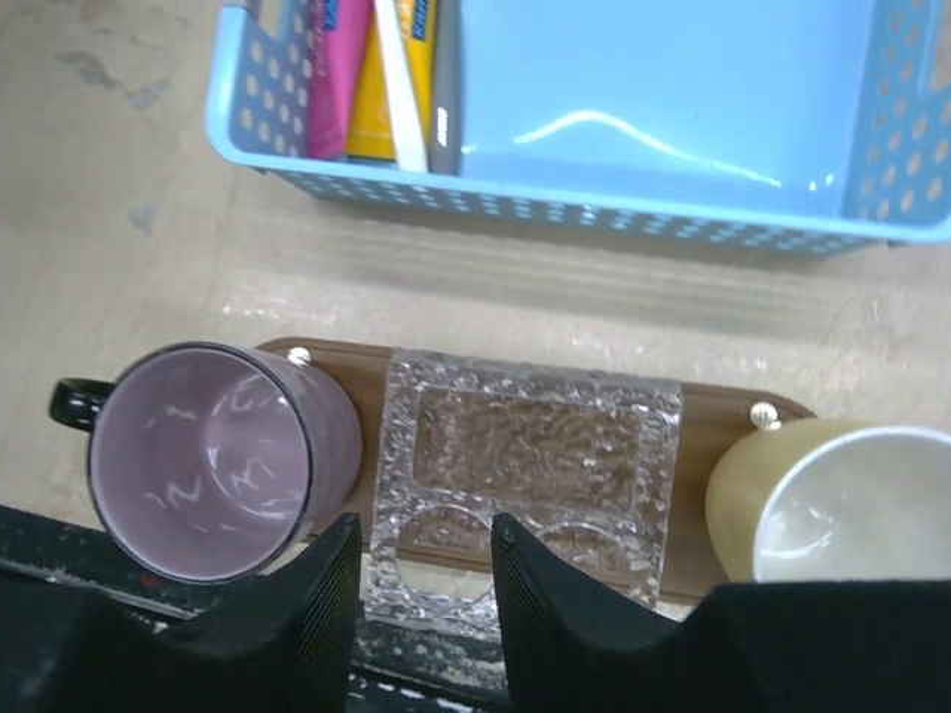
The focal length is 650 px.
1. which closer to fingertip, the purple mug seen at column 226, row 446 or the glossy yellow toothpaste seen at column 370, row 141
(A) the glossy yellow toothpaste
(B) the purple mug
(B)
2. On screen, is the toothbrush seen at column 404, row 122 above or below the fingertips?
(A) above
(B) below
(A)
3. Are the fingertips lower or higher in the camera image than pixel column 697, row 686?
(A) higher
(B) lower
(A)
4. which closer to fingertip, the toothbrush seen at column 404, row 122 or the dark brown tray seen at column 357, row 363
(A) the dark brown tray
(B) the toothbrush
(A)
